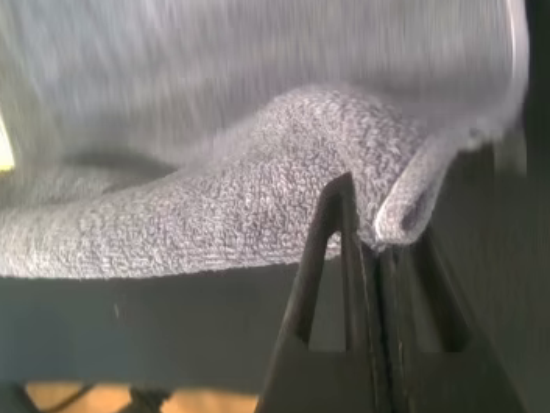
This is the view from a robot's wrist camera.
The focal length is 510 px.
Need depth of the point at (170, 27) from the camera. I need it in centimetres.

26.4 cm.

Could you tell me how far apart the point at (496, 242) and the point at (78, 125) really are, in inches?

10.2 in.

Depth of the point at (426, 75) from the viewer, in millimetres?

213 mm.

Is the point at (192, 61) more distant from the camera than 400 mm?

Nope.

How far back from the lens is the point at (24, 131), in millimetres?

361 mm.

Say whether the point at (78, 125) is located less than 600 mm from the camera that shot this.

Yep.

